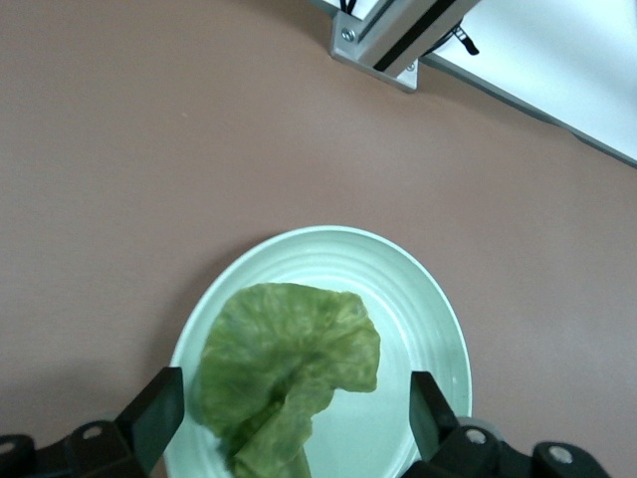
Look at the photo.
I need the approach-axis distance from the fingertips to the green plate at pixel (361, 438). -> 2.9 inches
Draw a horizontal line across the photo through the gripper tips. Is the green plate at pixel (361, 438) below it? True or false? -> true
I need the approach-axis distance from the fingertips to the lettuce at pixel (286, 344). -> 1.7 inches
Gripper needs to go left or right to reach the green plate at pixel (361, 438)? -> right
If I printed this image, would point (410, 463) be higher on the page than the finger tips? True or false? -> false
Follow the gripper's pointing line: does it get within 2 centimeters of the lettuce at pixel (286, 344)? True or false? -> true
